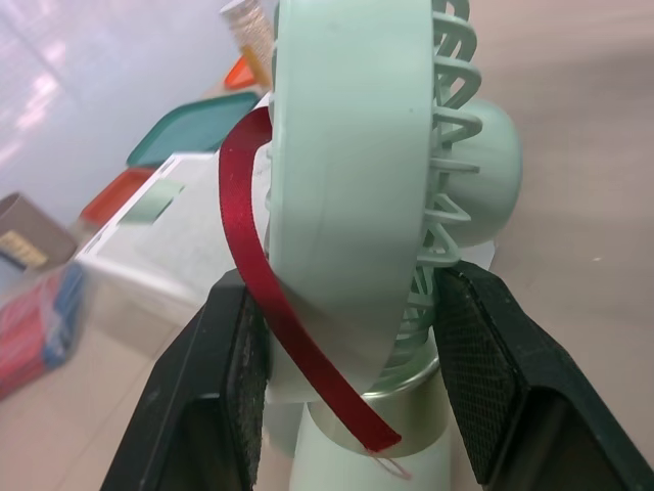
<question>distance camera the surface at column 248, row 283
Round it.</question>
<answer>~7 cm</answer>
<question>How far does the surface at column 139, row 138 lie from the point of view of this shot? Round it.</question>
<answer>~79 cm</answer>
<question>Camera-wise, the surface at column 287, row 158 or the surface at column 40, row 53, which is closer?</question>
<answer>The surface at column 287, row 158</answer>
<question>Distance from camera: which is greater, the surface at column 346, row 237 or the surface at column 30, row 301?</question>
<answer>The surface at column 30, row 301</answer>
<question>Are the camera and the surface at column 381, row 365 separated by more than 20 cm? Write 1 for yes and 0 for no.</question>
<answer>0</answer>
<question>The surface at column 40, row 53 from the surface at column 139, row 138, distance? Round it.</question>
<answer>~20 cm</answer>
